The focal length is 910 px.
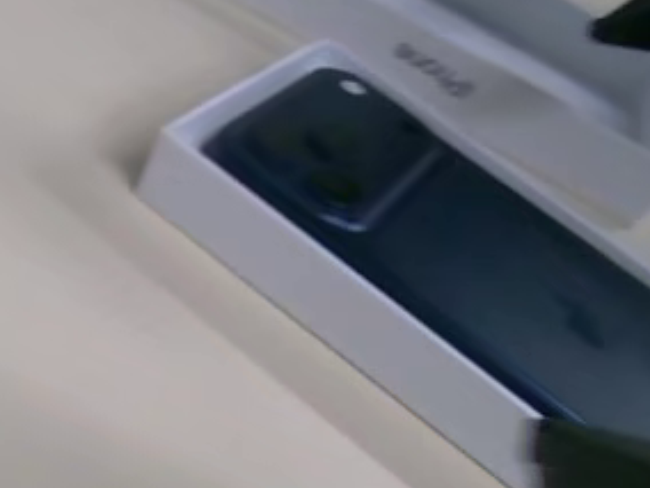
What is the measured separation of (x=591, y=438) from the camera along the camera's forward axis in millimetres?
96

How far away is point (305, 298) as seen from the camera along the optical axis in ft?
0.68

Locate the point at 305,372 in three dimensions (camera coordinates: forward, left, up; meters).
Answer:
(0.201, 0.004, -0.029)

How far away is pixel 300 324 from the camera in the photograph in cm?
21.1

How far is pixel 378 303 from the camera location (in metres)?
0.20

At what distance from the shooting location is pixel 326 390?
0.20 m

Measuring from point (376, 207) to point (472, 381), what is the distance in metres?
0.05

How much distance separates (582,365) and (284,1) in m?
0.16

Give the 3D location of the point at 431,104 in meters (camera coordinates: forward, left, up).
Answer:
(0.331, -0.035, 0.047)

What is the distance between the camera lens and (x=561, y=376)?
8.35 inches

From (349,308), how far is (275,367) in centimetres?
2.1

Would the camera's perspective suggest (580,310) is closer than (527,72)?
Yes

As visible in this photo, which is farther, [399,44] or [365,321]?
[399,44]

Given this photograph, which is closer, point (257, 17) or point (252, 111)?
point (252, 111)

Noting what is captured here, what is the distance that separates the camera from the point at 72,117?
225mm

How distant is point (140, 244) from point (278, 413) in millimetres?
51

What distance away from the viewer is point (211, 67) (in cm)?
27.5

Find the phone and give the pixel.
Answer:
[511,264]
